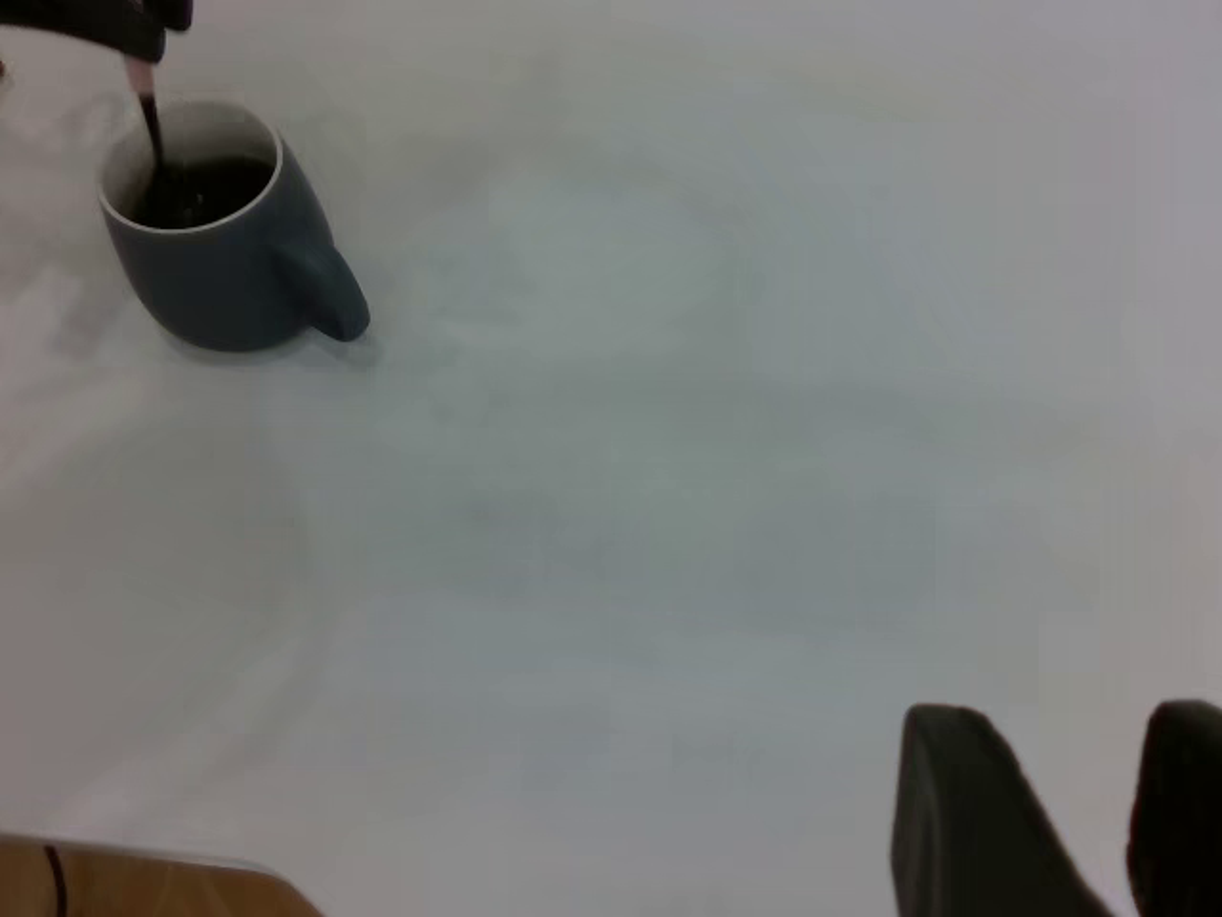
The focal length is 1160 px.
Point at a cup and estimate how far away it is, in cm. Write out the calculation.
Location: (220, 268)
Endpoints: (161, 109), (273, 346)
Size in pixels = sqrt((273 - 161)^2 + (346 - 109)^2) = 262 px
Physical size: about 11.9 cm
Depth = focal length * physical size / size in pixels = 1160 * 11.9 / 262 = 52.7 cm
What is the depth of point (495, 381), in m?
0.561
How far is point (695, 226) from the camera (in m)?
0.607
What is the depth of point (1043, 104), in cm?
64.8
